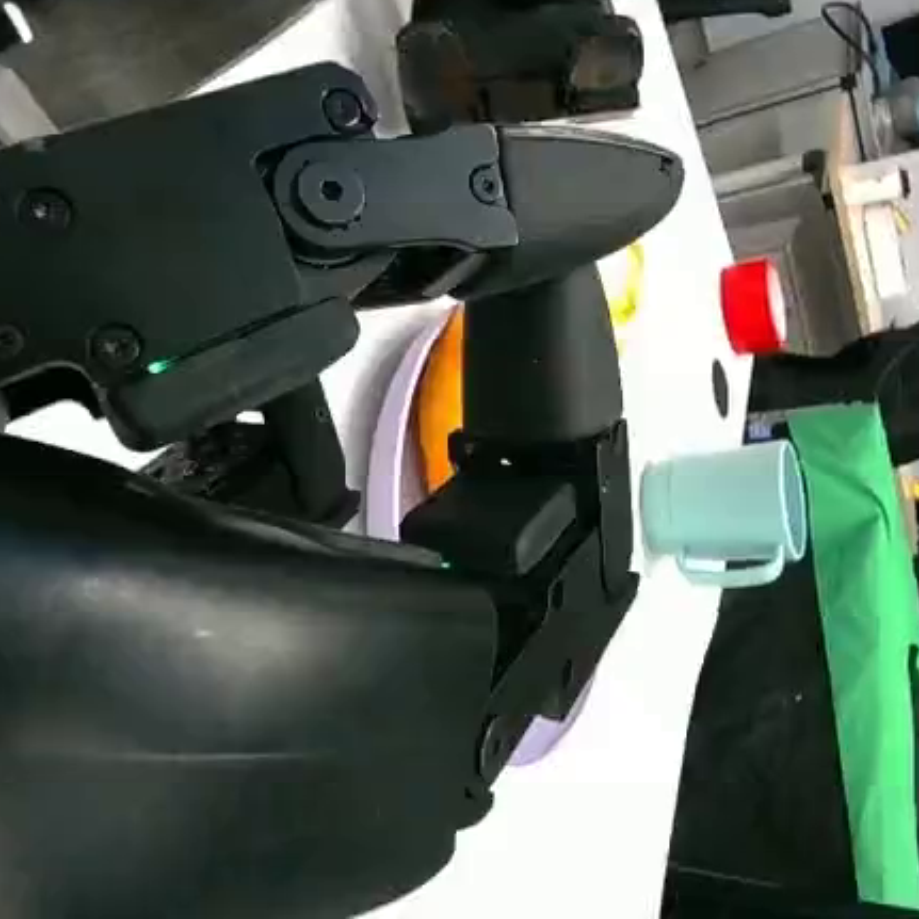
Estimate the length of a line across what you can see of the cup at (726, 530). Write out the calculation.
Physical size ≈ 9.1 cm
Endpoints: (713, 453), (737, 588)
Size in pixels = √((737 - 713)² + (588 - 453)²) = 137 px
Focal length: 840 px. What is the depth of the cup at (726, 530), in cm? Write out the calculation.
Distance = focal length · physical size / size in pixels = 840 · 9.1 / 137 = 55.8 cm
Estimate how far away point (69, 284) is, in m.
0.07
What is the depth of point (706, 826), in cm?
86.9
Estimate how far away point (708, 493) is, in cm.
54.7
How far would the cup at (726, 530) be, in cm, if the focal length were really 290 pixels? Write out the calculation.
Distance = focal length · physical size / size in pixels = 290 · 9.1 / 137 = 19.3 cm
